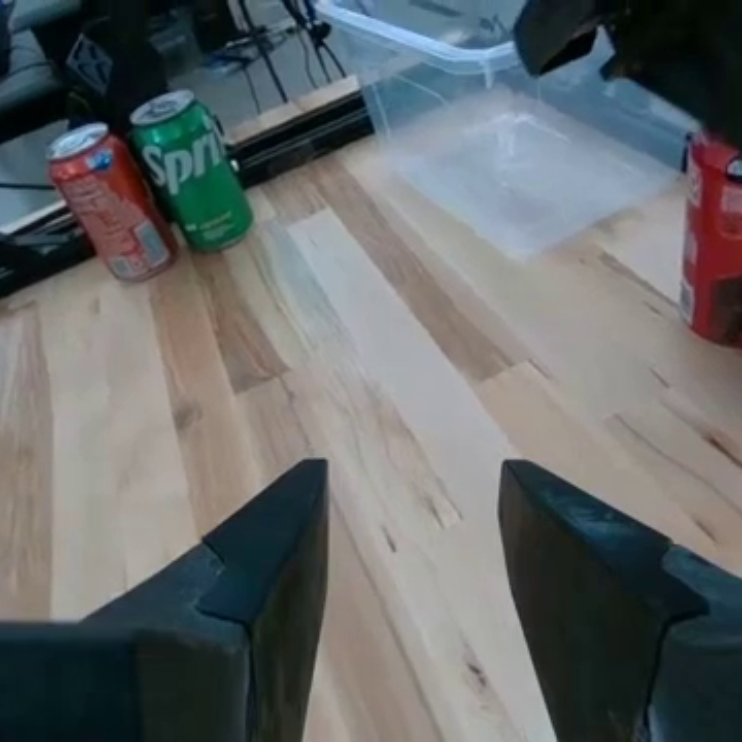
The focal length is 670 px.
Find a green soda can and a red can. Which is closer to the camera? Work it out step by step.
Green soda can: pixel (174, 132), depth ~ 52.6 cm
Red can: pixel (738, 198), depth ~ 29.5 cm
Depths: 29.5 < 52.6
Closer: red can
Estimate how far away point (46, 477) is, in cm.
44.5
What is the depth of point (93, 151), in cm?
52.0
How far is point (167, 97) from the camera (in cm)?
54.9
